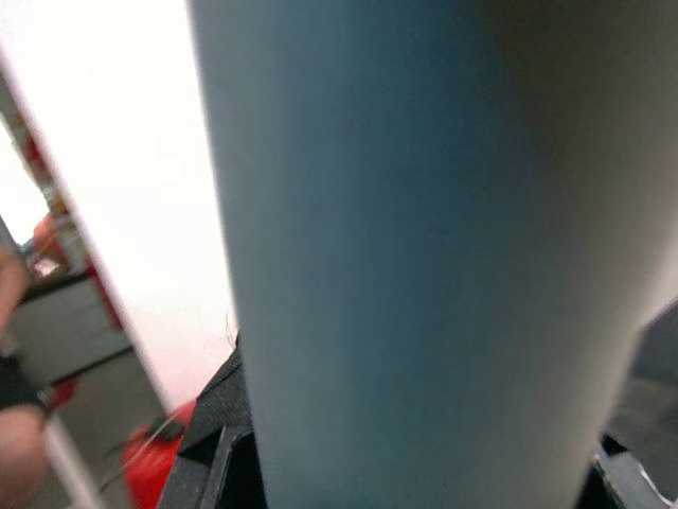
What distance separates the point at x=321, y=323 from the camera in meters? 0.051 meters
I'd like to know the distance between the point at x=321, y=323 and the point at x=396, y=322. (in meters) 0.009 meters
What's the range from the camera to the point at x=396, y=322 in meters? 0.048 meters
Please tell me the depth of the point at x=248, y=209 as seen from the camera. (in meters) 0.051 meters
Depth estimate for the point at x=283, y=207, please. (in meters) 0.047 meters
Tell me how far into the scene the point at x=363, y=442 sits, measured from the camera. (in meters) 0.057 meters
